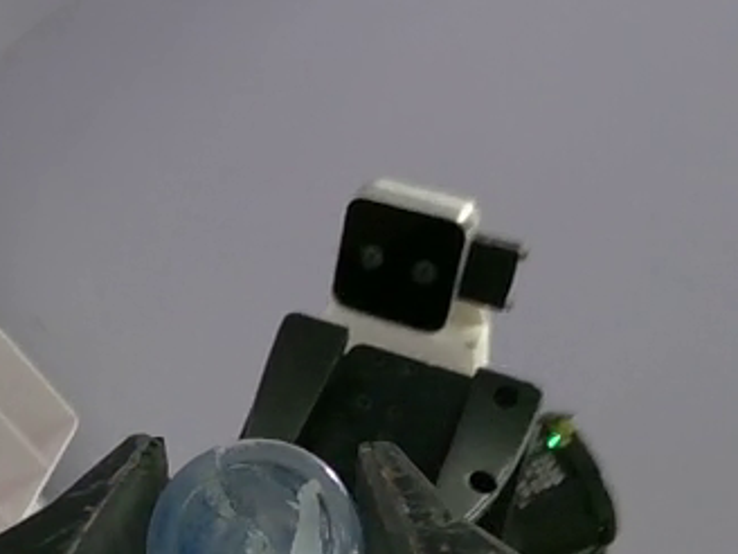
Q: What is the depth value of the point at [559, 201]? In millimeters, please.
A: approx. 836mm
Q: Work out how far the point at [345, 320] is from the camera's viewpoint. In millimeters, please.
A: approx. 300mm
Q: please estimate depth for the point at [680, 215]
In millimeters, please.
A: approx. 824mm
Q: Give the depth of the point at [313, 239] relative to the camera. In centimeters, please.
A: approx. 85.5cm
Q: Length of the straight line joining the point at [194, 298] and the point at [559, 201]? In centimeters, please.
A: approx. 35.7cm
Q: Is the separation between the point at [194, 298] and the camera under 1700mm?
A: yes
